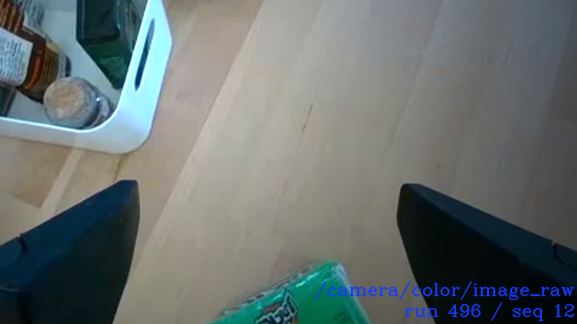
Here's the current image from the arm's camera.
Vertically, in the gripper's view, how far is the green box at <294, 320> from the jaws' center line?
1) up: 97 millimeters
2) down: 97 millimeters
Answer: 2)
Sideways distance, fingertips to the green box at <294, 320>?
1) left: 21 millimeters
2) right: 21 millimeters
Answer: 2)
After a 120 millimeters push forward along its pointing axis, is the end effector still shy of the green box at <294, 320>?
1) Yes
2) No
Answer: 2)
